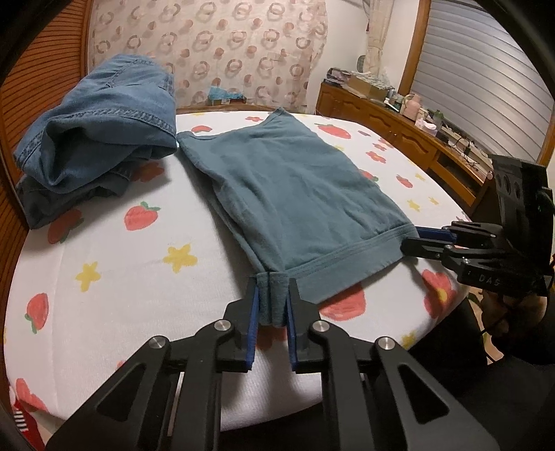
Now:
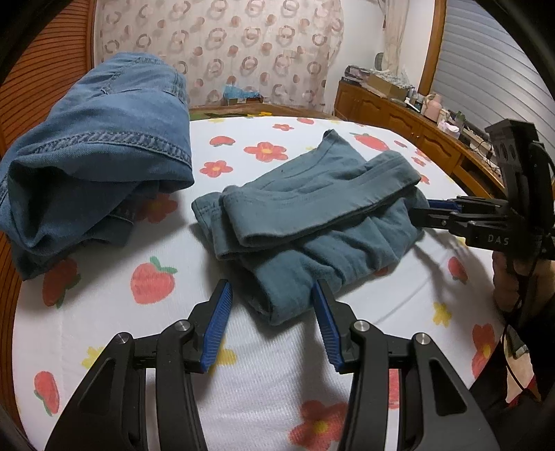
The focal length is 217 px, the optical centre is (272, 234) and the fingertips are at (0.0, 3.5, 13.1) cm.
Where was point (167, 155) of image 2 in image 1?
[159, 128]
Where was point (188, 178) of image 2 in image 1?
[174, 145]
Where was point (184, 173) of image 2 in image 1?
[171, 141]
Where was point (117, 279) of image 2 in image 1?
[113, 217]
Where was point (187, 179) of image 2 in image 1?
[172, 146]
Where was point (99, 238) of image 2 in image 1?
[103, 186]
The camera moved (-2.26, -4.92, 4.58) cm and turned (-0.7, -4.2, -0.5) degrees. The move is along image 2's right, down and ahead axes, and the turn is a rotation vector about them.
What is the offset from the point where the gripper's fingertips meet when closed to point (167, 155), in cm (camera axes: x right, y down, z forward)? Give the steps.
Same point in image 1: (159, 128)
Lens distortion: too large to triangulate
Depth by eye: about 11.9 cm
Right of the camera: about -6.6 cm
Down from the camera: about -5.0 cm
From the fingertips = (right, down, depth) - fingertips = (-6.6, -5.0, 11.9) - (0.0, 3.5, 13.1) = (-6.6, -8.5, -1.2) cm
If I closed now, would that point be between the fingertips? no
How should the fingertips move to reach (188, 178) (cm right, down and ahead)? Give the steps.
Same point in image 1: (174, 145)
Lens distortion: too large to triangulate
Depth by eye: about 14.0 cm
Right of the camera: about -5.8 cm
Down from the camera: about -4.0 cm
From the fingertips = (right, down, depth) - fingertips = (-5.8, -4.0, 14.0) - (0.0, 3.5, 13.1) = (-5.8, -7.5, 0.9) cm
If I closed now, would that point be between the fingertips? no
